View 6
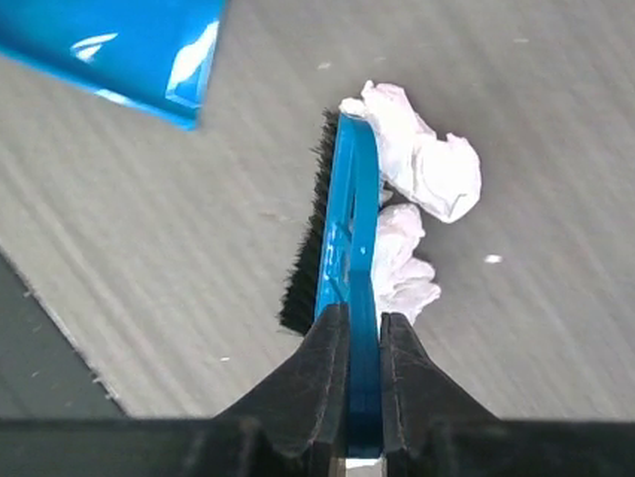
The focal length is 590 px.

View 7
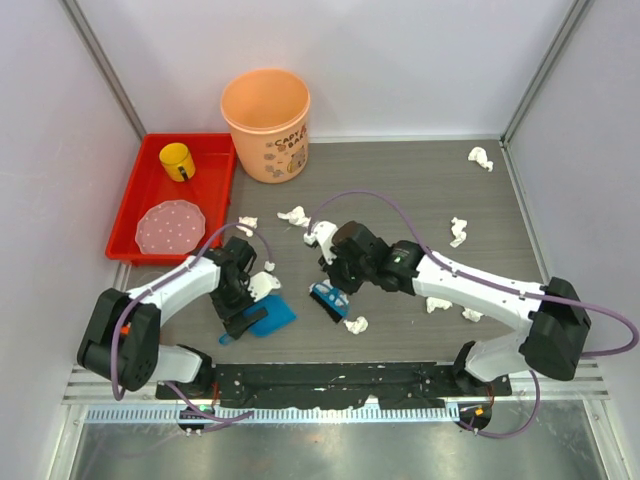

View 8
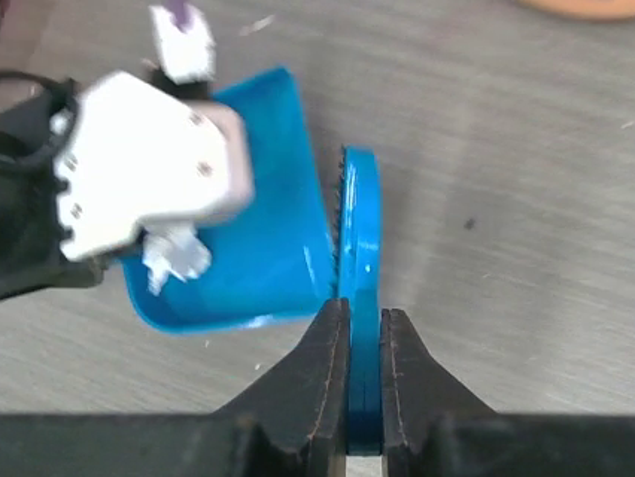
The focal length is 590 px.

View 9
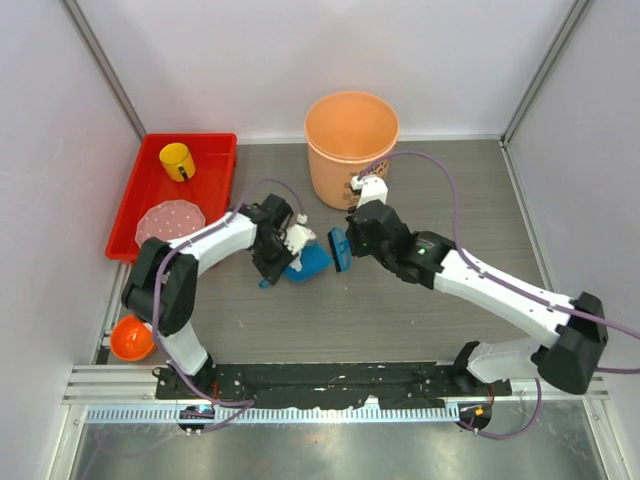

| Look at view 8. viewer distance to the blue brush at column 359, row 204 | 14.5 cm. |
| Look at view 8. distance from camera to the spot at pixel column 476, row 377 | 32.0 cm. |
